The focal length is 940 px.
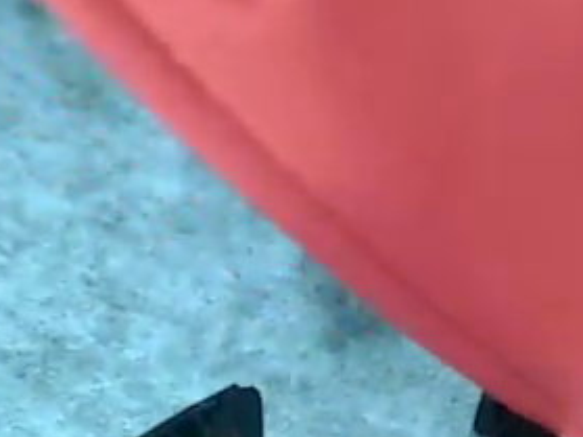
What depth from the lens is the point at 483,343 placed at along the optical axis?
11.8cm

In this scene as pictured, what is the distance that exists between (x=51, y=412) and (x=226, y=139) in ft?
0.222

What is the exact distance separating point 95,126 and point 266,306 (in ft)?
0.112

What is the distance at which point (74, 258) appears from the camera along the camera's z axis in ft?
0.426

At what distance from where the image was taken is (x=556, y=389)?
0.121 meters

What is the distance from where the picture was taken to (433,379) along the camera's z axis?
13.5 centimetres

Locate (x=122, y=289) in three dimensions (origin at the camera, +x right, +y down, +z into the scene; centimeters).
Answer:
(-2.4, 1.0, 13.2)

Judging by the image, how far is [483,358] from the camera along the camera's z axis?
119 millimetres

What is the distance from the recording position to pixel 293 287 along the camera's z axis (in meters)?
0.128

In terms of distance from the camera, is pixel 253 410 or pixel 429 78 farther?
pixel 253 410

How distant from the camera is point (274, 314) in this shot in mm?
131

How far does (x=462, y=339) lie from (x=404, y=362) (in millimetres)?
18

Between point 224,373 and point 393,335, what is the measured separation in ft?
0.088

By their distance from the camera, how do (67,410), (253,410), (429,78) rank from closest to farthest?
(429,78), (253,410), (67,410)

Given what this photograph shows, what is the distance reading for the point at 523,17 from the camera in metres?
0.094

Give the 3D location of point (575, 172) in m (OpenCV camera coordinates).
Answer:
(0.031, -0.005, 0.103)

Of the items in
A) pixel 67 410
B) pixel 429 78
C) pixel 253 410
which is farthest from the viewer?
pixel 67 410

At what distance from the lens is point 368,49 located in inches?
3.83

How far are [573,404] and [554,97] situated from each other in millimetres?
45

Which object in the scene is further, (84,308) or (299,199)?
(84,308)

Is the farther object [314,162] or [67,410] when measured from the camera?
[67,410]

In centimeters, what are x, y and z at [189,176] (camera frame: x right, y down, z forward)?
(-1.3, -0.5, 11.9)
